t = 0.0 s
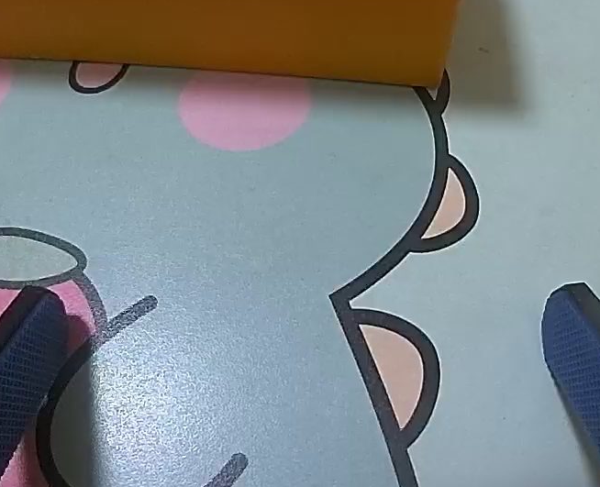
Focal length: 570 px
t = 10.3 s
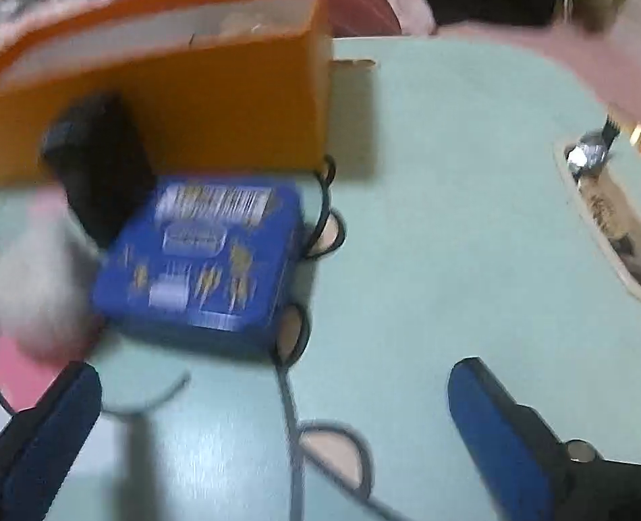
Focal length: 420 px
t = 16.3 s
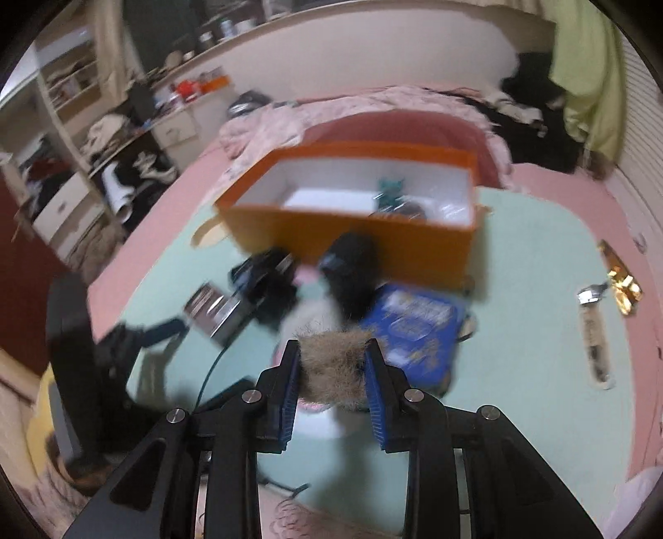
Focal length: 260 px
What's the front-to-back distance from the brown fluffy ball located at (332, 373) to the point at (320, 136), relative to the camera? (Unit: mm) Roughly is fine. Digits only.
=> 270
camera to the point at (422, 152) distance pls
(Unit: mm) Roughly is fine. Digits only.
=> 229
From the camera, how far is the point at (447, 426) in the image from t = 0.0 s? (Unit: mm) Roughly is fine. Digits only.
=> 109
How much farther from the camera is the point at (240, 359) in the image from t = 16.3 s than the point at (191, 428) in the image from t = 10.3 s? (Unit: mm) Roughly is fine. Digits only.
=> 79
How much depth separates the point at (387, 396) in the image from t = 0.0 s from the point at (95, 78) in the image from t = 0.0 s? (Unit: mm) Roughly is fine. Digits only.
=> 42
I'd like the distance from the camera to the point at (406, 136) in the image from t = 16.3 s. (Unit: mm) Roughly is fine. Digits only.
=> 307
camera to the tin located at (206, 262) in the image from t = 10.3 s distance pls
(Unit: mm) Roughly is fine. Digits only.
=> 140
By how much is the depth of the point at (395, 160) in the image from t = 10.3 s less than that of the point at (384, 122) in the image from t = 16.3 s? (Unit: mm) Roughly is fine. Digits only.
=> 125
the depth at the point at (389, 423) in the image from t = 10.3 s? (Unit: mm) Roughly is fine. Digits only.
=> 122
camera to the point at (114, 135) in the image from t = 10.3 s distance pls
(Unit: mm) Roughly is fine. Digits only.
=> 151
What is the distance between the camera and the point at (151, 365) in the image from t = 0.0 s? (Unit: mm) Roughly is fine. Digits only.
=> 116
